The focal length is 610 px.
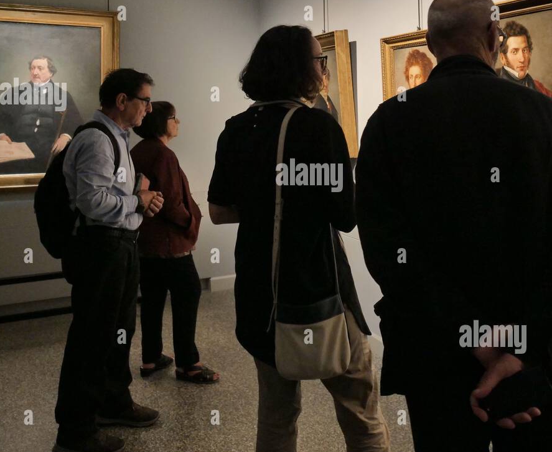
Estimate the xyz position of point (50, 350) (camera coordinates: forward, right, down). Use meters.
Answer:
(5.53, -1.97, 1.09)

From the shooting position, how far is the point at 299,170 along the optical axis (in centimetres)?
220

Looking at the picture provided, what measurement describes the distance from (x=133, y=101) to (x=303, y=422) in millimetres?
2273

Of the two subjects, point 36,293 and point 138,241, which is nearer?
point 138,241

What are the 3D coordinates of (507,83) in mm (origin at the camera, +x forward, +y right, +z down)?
(1592, 617, -379)

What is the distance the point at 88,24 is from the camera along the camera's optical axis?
650 centimetres

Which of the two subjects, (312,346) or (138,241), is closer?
(312,346)

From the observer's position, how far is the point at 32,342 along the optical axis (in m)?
5.76

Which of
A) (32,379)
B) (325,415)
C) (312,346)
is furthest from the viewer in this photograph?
(32,379)

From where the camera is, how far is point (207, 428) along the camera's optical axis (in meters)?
3.94

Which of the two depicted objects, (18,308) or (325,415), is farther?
(18,308)

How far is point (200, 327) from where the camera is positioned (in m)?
6.10

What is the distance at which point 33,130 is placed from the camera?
6312 mm

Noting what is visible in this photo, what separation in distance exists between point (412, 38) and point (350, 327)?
112 inches

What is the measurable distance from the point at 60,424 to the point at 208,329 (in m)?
2.49

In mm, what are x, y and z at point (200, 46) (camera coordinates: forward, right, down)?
(7236, -886, -2125)

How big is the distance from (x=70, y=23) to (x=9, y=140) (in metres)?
1.36

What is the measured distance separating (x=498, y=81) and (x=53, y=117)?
5.63 metres

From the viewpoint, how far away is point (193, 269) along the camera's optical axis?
15.1 ft

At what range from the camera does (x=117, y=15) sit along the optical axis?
670 centimetres

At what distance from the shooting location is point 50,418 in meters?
4.16

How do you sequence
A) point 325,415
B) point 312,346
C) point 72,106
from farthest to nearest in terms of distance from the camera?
point 72,106, point 325,415, point 312,346

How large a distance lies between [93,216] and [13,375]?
235 centimetres
